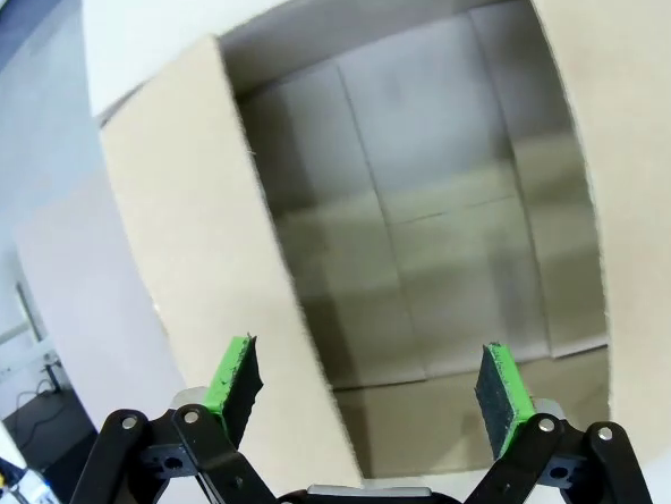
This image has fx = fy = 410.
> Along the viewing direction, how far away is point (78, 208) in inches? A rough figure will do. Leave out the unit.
15
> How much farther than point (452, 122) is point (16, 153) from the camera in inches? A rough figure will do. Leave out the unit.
45
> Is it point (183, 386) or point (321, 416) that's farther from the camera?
point (183, 386)
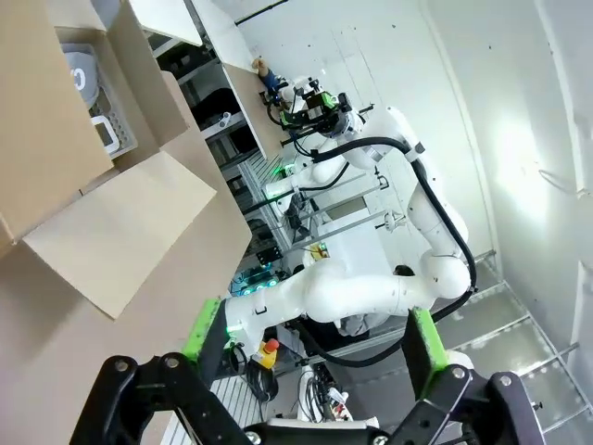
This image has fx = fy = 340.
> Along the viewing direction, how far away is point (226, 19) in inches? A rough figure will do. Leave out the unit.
81
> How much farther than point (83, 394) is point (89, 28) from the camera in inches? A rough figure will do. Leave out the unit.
3
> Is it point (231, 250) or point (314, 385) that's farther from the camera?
point (314, 385)
